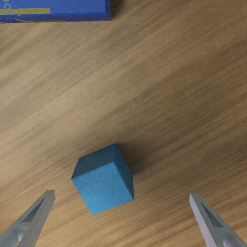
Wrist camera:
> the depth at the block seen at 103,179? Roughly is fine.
0.13 m
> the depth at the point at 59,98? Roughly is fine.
0.14 m
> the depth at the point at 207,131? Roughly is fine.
0.14 m
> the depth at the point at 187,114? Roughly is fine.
0.14 m
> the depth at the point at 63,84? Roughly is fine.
0.14 m
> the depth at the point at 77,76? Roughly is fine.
0.13 m
